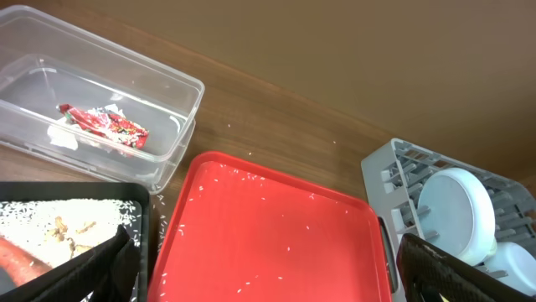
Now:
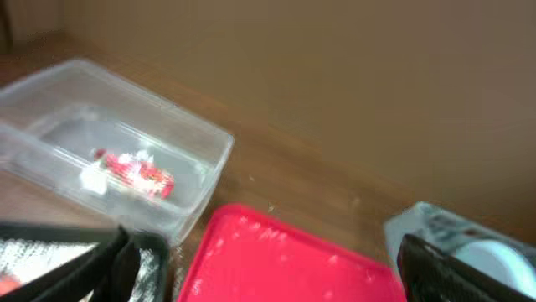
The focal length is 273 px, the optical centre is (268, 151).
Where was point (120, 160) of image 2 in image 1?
[87, 114]
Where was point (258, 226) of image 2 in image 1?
[238, 171]
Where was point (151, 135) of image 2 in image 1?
[118, 87]
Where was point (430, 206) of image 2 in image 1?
[403, 142]
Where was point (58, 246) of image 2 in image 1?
[36, 202]
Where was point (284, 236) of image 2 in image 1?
[264, 179]
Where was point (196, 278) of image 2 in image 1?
[180, 222]
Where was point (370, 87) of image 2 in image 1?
[346, 24]
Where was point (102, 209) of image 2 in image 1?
[76, 164]
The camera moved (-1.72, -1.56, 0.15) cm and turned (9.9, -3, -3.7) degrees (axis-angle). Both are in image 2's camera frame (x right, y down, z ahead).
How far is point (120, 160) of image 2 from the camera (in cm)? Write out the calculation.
Same point in image 1: (87, 114)
Lens distortion: small
Without the rotation = (87, 114) rotated by (-9.9, 3, 3.7) degrees = (110, 151)
Disparity in x = 110 − 120 = -10 px
Pixels from centre = 110 − 268 = -158 px
Depth = (focal length × move right − pixels from centre × move ahead) ÷ disparity = (273 × (-1.72) − (-158) × 0.15) ÷ (-10) = (-469.56 − (-23.7)) ÷ (-10) = -445.86 ÷ (-10) = 44.6 cm
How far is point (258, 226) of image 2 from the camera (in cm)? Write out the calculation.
Same point in image 1: (238, 171)
Lens distortion: small
Without the rotation = (238, 171) rotated by (-9.9, 3, 3.7) degrees = (249, 218)
Disparity in x = 249 − 258 = -9 px, too small to triangulate
Depth by eye ≈ 50.9 cm
